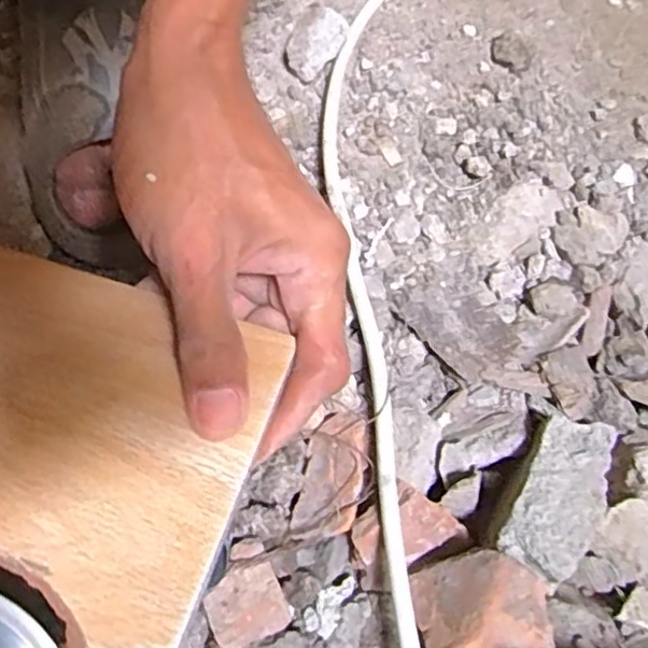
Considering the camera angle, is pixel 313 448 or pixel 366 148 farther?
pixel 366 148

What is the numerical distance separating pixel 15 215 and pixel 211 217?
22.6cm

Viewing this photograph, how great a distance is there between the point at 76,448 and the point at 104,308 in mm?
57

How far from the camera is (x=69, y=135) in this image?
0.366 m

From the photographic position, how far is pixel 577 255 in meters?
0.404

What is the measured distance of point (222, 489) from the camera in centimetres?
23.5

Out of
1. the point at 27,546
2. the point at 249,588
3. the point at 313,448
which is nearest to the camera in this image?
the point at 27,546

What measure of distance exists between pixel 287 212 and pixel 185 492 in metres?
0.107

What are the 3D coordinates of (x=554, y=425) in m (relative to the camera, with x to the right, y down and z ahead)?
(0.116, 0.051, 0.332)

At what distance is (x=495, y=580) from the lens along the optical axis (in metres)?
0.293

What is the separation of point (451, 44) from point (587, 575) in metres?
0.369

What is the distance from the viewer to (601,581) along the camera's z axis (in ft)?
1.110

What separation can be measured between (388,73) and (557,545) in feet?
1.071

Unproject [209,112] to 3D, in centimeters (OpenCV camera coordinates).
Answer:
(-4.0, -7.4, 23.2)

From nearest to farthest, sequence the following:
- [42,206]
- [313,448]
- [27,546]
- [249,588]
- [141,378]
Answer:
1. [27,546]
2. [141,378]
3. [249,588]
4. [313,448]
5. [42,206]

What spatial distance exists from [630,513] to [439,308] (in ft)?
0.475

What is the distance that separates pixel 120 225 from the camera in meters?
0.368

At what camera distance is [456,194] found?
42.4cm

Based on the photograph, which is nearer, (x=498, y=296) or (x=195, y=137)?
(x=195, y=137)

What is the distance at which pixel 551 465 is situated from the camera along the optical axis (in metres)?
0.322

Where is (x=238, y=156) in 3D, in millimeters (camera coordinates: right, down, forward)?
(-30, -59, 234)

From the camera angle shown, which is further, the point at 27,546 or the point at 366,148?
the point at 366,148

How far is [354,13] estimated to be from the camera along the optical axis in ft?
1.635
